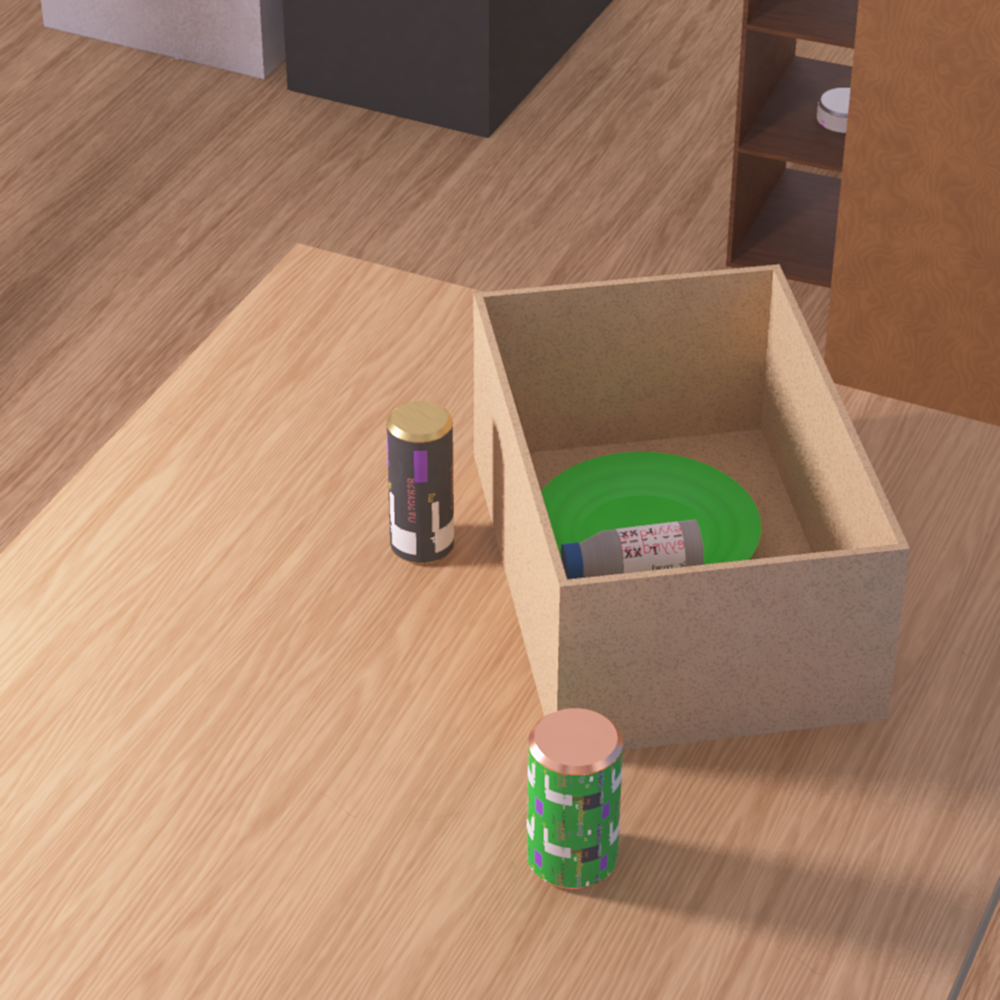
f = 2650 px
how far away is the can at [574, 798] from the camera in this shot
A: 0.5 metres B: 3.4 metres C: 1.0 metres D: 1.8 metres

D

With the gripper opened to 0.1 metres, will the can at [574, 798] fit between the fingers?
A: Yes B: No

A

Please determine how far apart the can at [574, 798] and the bottle at [634, 550] are.
A: 0.5 metres B: 0.3 metres

B

